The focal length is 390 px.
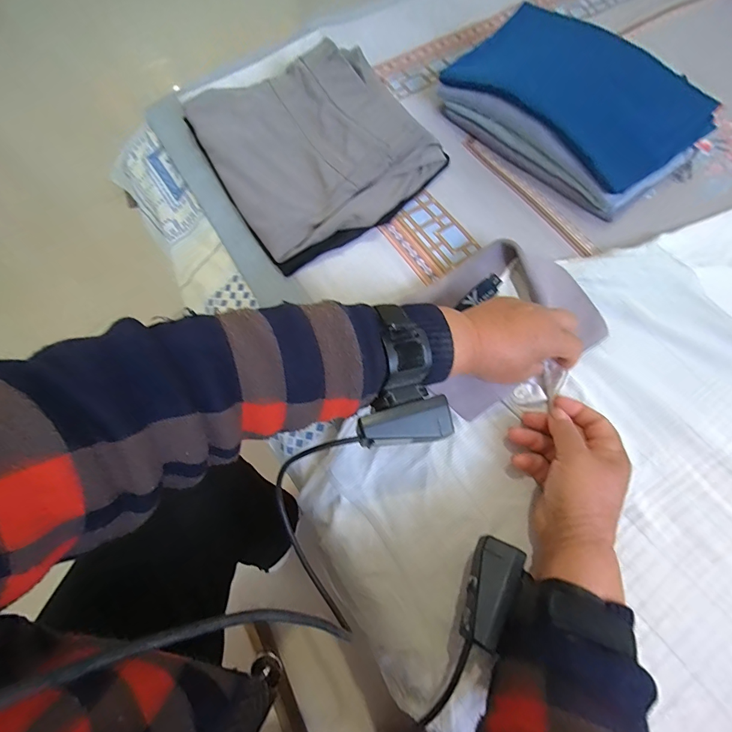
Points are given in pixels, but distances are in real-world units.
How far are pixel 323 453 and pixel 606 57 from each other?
575mm

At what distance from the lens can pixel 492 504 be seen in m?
0.340

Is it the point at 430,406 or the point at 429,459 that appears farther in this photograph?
the point at 429,459

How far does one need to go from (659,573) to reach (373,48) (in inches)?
30.69

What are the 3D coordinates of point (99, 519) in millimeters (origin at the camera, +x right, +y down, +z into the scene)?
(-126, 73, 183)

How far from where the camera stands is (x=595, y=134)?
438 millimetres

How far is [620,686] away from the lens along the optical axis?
0.709 feet

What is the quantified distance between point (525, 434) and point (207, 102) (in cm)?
54.5

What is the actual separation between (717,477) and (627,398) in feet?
0.307

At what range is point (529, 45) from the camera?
0.482 meters

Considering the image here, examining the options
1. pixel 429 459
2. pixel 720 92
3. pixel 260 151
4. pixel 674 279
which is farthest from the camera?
pixel 720 92

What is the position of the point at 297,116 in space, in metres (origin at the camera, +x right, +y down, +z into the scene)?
(-0.084, -0.304, 0.472)

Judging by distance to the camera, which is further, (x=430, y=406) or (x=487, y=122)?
(x=487, y=122)

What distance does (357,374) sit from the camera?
0.256m

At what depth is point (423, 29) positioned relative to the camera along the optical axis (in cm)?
65.5

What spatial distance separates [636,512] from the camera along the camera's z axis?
33.5 cm

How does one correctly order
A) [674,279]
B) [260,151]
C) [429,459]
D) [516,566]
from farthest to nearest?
[260,151]
[674,279]
[429,459]
[516,566]

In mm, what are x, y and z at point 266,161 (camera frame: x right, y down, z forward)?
(-117, -242, 457)

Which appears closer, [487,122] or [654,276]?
[654,276]

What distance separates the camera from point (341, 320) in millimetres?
258

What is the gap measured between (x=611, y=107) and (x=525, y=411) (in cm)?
37.8

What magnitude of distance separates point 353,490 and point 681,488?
0.288 metres

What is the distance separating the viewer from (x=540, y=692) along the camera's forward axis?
0.221 meters
